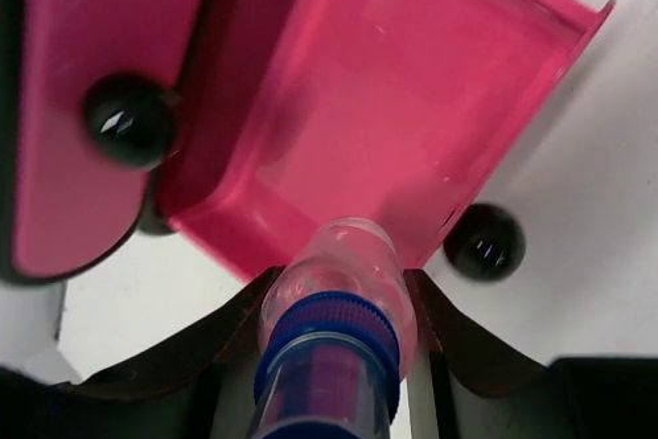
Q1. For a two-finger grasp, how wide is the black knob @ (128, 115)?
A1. Roughly 0.024 m.

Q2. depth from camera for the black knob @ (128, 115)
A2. 0.151 m, roughly.

